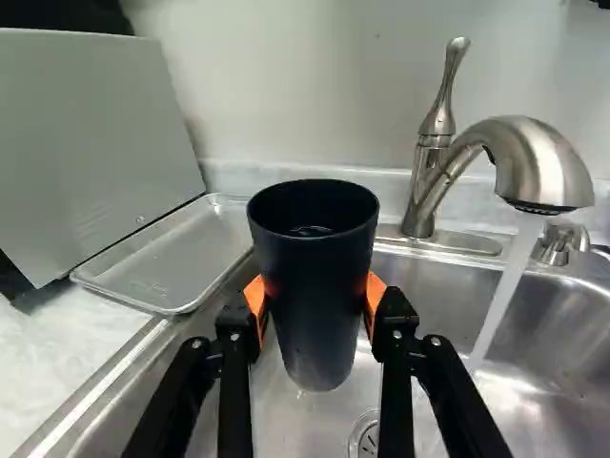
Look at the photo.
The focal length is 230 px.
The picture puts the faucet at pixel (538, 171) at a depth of 140 millimeters.
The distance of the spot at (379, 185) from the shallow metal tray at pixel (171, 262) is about 409 millimeters.
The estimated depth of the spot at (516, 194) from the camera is 143 millimeters.
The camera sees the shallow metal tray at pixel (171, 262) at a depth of 381 millimeters.
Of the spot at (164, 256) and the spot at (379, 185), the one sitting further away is the spot at (379, 185).
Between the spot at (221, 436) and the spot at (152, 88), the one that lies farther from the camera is the spot at (152, 88).
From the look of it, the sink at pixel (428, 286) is 387 millimeters from the camera.
